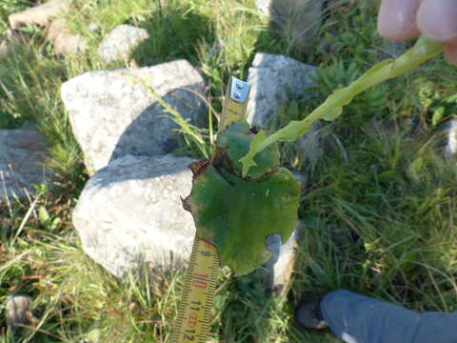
<question>the dark shoe further from lens than point <227, 179>
Write 1 for yes and 0 for no.</question>
<answer>1</answer>
<question>In this picture, how far from the camera is point <322, 2>? Reply in plain English.</question>
<answer>I'd estimate 1.212 m.</answer>
<question>Depth to point <359, 287>, please. Reply in plain English.</question>
<answer>1.023 m from the camera.</answer>
<question>Estimate depth: point <230, 176>. Reply in plain English.</question>
<answer>About 0.635 m.</answer>
<question>What's the length of the vector from the dark shoe seen at <310, 314> to point <230, 176>? Reply in plain English.</question>
<answer>Straight line: 0.540 m.</answer>
<question>How far is point <322, 2> to point <359, 287>? Reply in plain English.</question>
<answer>Roughly 0.807 m in a straight line.</answer>
